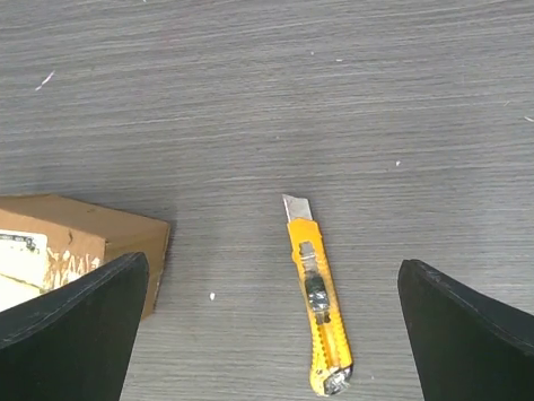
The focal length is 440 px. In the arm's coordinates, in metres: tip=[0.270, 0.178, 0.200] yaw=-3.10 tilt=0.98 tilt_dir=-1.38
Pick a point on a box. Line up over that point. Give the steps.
Box: at (7, 250)
Spot straight below the gripper: (327, 264)
Error right in the image ~ -0.186 m
Error up in the image ~ 0.008 m
Image right, in the arm's axes = (cos(yaw), sin(yaw)) = (cos(-3.10), sin(-3.10)) = (-0.999, -0.042)
Image up, in the arm's axes = (-sin(yaw), cos(yaw)) = (0.042, -0.999)
Move = error right * image right + error up * image up = -0.186 * (-0.999, -0.042) + 0.008 * (0.042, -0.999) = (0.186, 0.000) m
Target = tip + move = (0.270, 0.178) + (0.186, 0.000) = (0.456, 0.178) m
Length of the move = sqrt(0.186**2 + 0.000**2) = 0.186 m
Lined up before moving (within 0.02 m)? 0.186 >= 0.02, so no
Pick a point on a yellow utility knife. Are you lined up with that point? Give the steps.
Yellow utility knife: at (330, 372)
Spot straight below the gripper: (327, 264)
Error right in the image ~ 0.002 m
Error up in the image ~ -0.076 m
Image right, in the arm's axes = (cos(yaw), sin(yaw)) = (cos(-3.10), sin(-3.10)) = (-0.999, -0.042)
Image up, in the arm's axes = (-sin(yaw), cos(yaw)) = (0.042, -0.999)
Move = error right * image right + error up * image up = 0.002 * (-0.999, -0.042) + (-0.076) * (0.042, -0.999) = (-0.005, 0.076) m
Target = tip + move = (0.270, 0.178) + (-0.005, 0.076) = (0.265, 0.254) m
Length of the move = sqrt((-0.005)**2 + 0.076**2) = 0.076 m
Lined up (within 0.02 m)? 0.076 >= 0.02, so no
